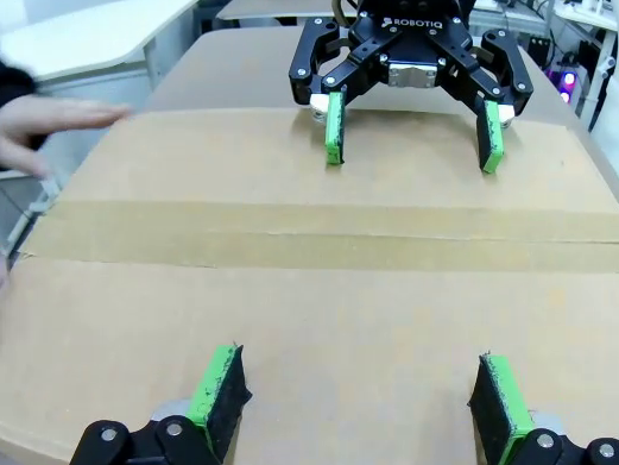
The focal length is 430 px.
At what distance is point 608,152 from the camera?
0.551 meters

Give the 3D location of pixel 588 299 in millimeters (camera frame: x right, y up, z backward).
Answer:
(127, -29, -166)

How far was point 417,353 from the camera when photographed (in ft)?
0.509

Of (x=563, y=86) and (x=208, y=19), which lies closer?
(x=563, y=86)

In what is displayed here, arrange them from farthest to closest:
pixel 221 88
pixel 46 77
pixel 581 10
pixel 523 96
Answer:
1. pixel 581 10
2. pixel 46 77
3. pixel 221 88
4. pixel 523 96

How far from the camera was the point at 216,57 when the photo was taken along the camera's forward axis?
0.653 metres

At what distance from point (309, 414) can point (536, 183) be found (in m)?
0.183

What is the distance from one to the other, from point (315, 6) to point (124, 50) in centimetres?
84.1

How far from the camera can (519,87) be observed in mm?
242

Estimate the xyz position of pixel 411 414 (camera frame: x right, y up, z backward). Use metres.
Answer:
(0.035, -0.063, -0.137)

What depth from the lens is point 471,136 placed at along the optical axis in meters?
0.264

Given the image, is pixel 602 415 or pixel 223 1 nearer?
pixel 602 415

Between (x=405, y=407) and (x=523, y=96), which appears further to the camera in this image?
(x=523, y=96)

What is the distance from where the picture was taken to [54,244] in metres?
0.210

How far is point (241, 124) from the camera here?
0.930ft

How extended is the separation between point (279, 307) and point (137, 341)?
0.202ft

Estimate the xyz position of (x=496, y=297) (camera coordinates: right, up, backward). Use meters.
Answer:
(0.080, -0.028, -0.172)

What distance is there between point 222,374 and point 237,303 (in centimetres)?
5.5

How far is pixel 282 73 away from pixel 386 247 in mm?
462

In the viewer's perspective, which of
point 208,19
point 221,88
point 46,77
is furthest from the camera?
point 208,19

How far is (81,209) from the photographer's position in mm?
229

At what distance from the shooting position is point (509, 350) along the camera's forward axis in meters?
0.152

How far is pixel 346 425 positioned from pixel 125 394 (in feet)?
0.274
